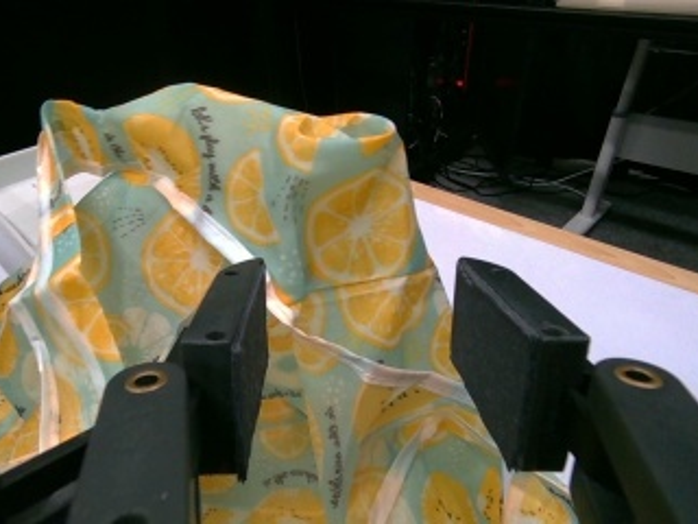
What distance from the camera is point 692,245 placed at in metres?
1.607

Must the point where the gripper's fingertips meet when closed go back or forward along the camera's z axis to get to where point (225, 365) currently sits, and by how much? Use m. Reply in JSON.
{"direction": "back", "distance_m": 0.044}

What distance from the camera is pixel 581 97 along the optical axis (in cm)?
187.5

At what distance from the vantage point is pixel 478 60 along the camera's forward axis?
1.950 metres

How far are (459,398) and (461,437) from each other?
0.021 meters

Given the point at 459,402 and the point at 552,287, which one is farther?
the point at 552,287

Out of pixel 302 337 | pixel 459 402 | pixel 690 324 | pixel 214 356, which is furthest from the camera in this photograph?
pixel 690 324

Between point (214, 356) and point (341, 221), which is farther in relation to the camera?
point (341, 221)

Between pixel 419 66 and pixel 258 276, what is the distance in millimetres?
1849

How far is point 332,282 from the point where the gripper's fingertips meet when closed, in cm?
6.8

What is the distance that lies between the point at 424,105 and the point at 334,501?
1.916 metres

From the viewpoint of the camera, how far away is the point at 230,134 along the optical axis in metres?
0.179

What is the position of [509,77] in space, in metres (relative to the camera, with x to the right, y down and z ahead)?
(0.558, -0.646, 1.693)

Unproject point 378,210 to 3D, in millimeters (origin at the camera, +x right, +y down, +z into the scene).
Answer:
(11, -19, 181)

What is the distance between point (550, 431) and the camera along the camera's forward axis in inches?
2.98

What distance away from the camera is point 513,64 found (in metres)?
1.654

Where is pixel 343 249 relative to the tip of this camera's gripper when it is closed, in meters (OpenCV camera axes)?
(-0.004, -0.013, 0.068)

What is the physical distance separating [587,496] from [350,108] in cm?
181.7

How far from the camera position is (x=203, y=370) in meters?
0.069

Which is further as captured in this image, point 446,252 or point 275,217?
point 446,252

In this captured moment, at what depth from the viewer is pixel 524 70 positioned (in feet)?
5.198

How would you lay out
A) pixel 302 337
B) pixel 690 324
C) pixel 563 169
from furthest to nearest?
pixel 563 169
pixel 690 324
pixel 302 337

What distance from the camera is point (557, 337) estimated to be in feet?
0.238

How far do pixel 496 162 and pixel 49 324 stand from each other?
6.379 feet

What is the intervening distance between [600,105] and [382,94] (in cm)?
84.3

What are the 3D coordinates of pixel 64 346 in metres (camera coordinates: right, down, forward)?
(-0.119, 0.035, 0.189)

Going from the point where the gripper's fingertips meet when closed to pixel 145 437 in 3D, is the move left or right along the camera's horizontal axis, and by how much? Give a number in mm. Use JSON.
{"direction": "left", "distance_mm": 26}
